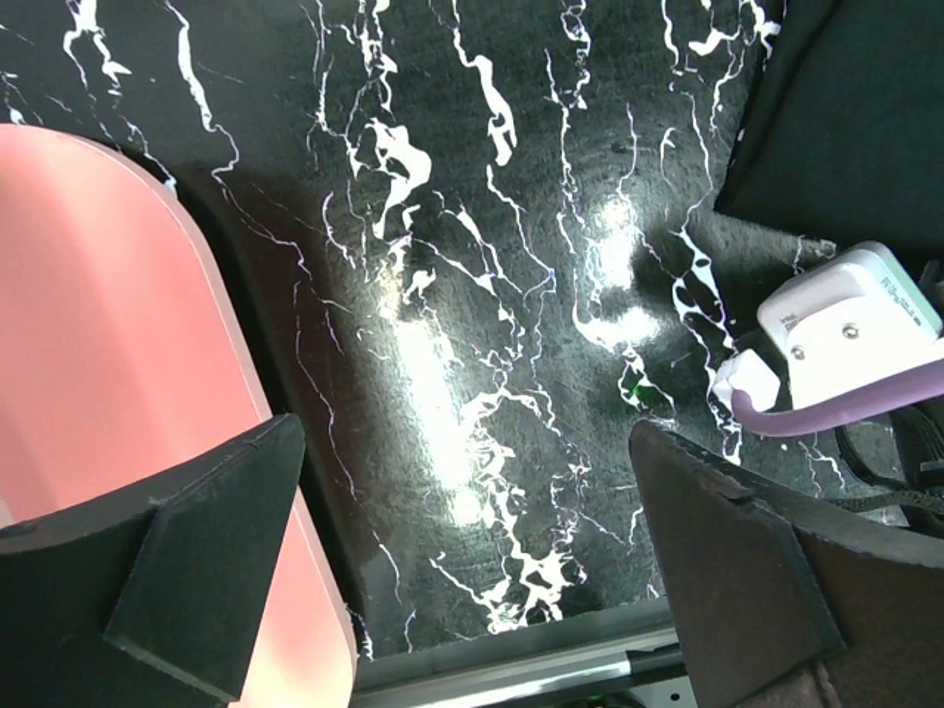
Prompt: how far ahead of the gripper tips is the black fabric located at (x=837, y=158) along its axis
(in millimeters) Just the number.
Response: 177

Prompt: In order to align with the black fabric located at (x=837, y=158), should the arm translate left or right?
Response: right

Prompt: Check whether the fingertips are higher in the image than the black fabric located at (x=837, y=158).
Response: no

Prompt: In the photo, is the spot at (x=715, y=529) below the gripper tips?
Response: yes

